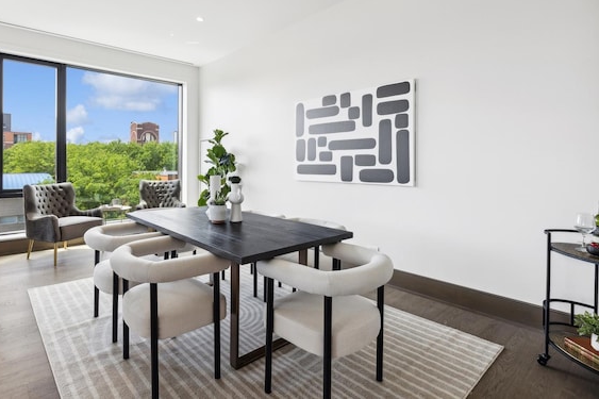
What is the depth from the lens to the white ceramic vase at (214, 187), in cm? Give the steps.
Opposite edges: (215, 174), (213, 203)
True size parallel to the image plane ~ 22.8 cm
Size in pixels = sqrt((215 - 213)**2 + (203 - 174)**2) = 29 px
Focal length ~ 330 px
Distance = focal length * true size / size in pixels = 330 * 22.8 / 29 = 259.4 cm
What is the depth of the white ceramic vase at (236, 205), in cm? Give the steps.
Opposite edges: (234, 183), (238, 222)
True size parallel to the image plane ~ 31.1 cm
Size in pixels = sqrt((238 - 234)**2 + (222 - 183)**2) = 39 px
Distance = focal length * true size / size in pixels = 330 * 31.1 / 39 = 263.2 cm
